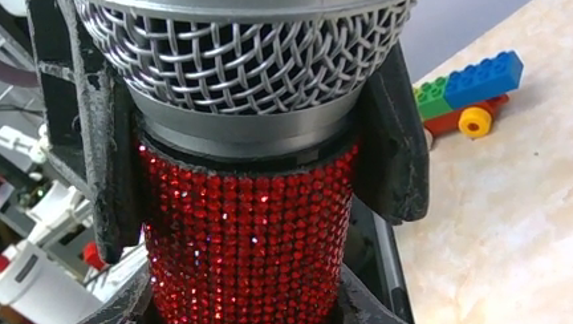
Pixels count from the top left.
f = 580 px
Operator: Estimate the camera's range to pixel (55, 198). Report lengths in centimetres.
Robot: 134.8 centimetres
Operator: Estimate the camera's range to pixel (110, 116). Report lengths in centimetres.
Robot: 8.3 centimetres
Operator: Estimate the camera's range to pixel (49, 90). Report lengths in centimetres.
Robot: 14.3 centimetres
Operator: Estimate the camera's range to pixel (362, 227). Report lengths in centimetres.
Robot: 52.6 centimetres
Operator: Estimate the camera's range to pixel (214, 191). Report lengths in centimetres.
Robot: 8.4 centimetres
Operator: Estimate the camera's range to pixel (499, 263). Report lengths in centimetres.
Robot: 41.3 centimetres
